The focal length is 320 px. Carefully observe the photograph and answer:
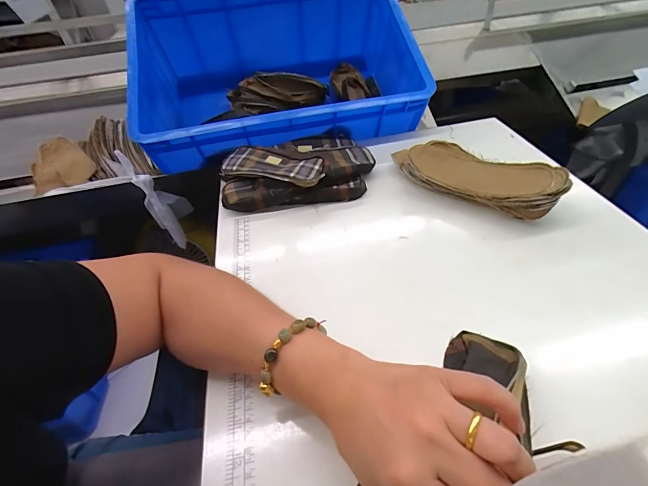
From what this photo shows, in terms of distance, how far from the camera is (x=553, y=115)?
5.588 feet

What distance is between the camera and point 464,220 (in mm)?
440

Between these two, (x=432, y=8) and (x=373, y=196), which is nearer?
(x=373, y=196)

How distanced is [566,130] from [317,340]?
1415 mm

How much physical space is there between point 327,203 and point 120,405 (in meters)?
0.621

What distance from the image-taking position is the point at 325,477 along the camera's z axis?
247 mm

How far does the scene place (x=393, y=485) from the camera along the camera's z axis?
0.174m

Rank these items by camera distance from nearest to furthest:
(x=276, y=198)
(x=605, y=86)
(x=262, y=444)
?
(x=262, y=444), (x=276, y=198), (x=605, y=86)

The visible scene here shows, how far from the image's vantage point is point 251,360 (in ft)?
0.907

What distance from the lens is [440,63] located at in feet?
2.879

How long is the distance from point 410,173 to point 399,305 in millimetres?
201

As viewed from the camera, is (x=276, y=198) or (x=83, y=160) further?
(x=83, y=160)

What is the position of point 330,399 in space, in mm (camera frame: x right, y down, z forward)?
(4, 109, 225)

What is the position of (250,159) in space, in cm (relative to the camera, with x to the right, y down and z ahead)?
(-11.7, -13.3, 51.0)

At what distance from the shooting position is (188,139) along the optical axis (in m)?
0.531

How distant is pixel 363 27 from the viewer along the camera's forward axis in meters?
0.745

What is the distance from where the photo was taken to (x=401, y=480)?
0.559 ft

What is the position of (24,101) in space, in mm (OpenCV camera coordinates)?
(-709, -334, 759)

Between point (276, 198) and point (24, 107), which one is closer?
point (276, 198)

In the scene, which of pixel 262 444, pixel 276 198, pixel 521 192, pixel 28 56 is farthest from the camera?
pixel 28 56

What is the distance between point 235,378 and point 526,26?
1.115 meters

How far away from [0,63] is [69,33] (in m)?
0.408

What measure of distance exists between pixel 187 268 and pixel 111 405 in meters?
0.557
